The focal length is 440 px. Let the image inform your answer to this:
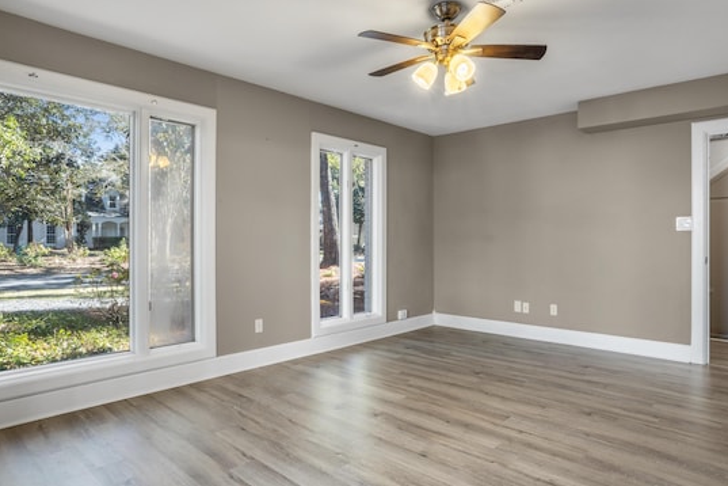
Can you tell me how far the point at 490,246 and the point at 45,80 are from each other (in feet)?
15.2

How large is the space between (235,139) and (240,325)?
5.50 ft

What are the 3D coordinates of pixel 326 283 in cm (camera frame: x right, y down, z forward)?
(-42, 45, 496)

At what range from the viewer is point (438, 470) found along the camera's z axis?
226 cm

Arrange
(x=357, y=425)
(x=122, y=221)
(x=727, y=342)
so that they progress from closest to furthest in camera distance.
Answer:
(x=357, y=425) < (x=122, y=221) < (x=727, y=342)

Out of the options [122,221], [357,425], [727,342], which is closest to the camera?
[357,425]

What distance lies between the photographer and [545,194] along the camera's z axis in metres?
5.09

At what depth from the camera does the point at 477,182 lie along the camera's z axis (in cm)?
567

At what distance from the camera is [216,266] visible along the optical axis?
12.8 ft

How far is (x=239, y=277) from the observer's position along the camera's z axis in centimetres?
405

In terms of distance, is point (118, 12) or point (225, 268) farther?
point (225, 268)

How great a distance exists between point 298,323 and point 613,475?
3039mm

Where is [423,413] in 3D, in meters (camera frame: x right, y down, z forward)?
(0.41, 1.17, 3.02)

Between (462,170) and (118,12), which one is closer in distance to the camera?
(118,12)

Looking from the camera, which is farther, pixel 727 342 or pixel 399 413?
pixel 727 342

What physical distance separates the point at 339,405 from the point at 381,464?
0.89m

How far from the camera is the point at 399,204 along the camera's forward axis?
5.67m

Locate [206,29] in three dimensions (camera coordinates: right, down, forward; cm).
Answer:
(-107, -146, 307)

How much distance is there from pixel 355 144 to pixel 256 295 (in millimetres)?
2061

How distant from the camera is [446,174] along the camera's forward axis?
600cm

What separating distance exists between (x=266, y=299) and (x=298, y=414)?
1.46 metres

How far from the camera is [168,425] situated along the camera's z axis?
2.88 metres

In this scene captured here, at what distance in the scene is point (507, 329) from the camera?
5355 millimetres
